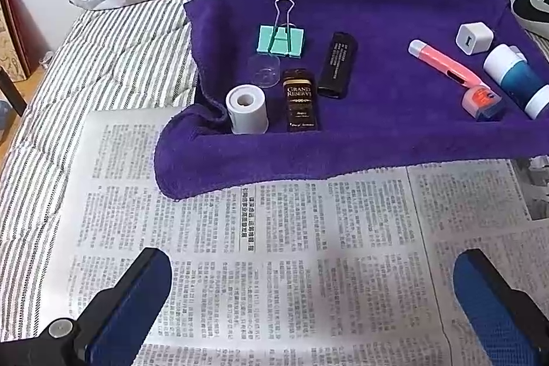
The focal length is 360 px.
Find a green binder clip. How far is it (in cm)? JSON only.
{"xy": [282, 39], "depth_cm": 32.1}
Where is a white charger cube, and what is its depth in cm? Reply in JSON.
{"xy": [474, 36], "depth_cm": 32.7}
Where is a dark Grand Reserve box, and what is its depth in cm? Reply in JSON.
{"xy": [300, 99], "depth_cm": 28.3}
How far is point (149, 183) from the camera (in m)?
0.25
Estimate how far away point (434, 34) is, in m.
0.36
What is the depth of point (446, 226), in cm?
24.0
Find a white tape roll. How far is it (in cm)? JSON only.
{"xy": [247, 108], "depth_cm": 25.1}
